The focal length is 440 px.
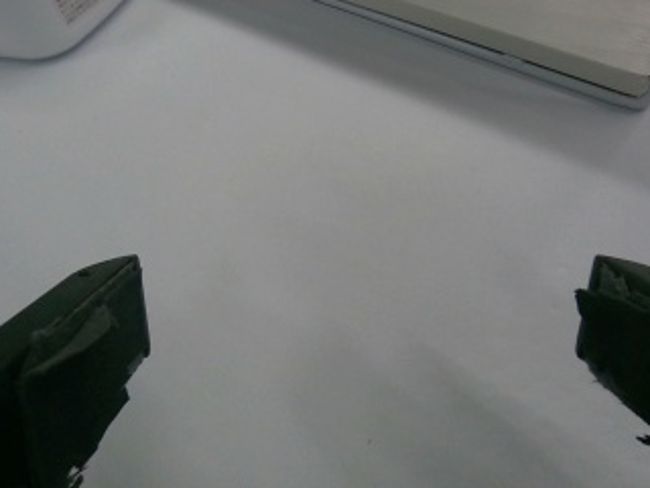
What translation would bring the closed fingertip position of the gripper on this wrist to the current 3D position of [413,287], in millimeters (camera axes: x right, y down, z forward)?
(21, 8, 35)

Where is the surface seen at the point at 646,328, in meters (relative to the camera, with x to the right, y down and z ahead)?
(0.052, 0.014, 0.071)

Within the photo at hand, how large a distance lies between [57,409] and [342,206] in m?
0.12

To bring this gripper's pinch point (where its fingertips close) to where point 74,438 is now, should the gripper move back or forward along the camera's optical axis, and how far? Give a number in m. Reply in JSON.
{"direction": "back", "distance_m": 0.049}

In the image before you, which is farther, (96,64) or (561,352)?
(96,64)

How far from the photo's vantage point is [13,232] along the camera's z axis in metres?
0.17

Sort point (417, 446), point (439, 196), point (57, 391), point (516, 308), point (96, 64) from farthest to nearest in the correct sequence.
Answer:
point (96, 64)
point (439, 196)
point (516, 308)
point (417, 446)
point (57, 391)

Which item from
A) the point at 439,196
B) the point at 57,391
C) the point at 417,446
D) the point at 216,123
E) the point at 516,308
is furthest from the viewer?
the point at 216,123

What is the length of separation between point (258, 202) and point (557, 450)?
0.413ft

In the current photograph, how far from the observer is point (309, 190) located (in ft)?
0.57

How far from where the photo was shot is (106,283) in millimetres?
76

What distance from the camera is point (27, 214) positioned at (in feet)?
0.58

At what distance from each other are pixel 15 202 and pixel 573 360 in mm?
214

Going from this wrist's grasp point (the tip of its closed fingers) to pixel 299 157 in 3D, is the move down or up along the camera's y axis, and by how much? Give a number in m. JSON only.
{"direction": "up", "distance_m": 0.043}

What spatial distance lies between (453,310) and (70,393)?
11.1 cm

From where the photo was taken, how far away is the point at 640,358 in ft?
0.24

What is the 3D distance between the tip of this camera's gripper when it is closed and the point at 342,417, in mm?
45

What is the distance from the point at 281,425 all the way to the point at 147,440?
0.126 feet

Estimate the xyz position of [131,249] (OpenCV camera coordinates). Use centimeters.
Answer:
(-7.2, 0.2, 16.4)

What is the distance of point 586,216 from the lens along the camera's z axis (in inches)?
6.28

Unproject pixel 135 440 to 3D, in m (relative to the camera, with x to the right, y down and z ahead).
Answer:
(-0.054, 0.056, 0.125)

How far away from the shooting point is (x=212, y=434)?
0.410ft

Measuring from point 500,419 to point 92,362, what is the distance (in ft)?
0.34

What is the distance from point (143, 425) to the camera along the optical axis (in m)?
0.13

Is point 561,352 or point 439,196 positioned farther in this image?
point 439,196

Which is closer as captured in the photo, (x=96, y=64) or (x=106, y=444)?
(x=106, y=444)

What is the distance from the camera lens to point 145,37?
0.25m
